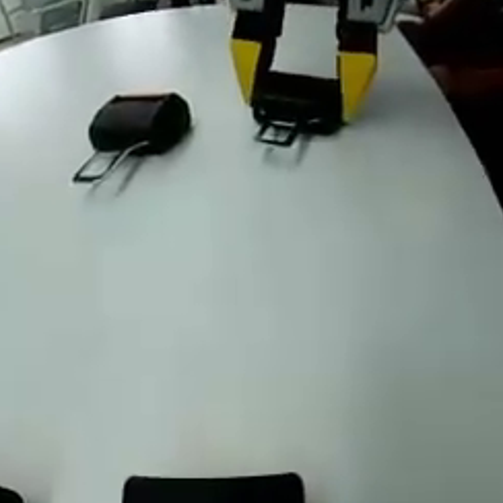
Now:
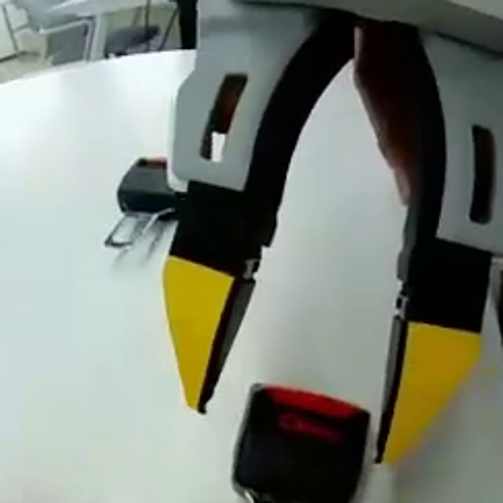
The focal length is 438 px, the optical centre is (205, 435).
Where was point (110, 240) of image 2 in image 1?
[79, 175]
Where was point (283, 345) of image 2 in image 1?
[271, 272]
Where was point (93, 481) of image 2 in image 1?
[49, 431]
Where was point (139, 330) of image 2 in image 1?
[108, 266]
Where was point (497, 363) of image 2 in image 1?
out of view
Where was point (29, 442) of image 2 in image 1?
out of view
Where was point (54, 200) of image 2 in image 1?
[31, 150]
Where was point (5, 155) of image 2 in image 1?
out of view
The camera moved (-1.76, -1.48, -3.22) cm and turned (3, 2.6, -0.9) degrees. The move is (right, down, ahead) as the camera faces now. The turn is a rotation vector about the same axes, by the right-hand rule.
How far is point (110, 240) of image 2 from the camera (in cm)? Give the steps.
Match in image 1: (79, 175)
Lens distortion: too large to triangulate
Depth ≈ 24.9 cm
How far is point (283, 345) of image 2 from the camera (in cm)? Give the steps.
Match in image 1: (271, 272)
Lens distortion: too large to triangulate
Depth ≈ 21.2 cm
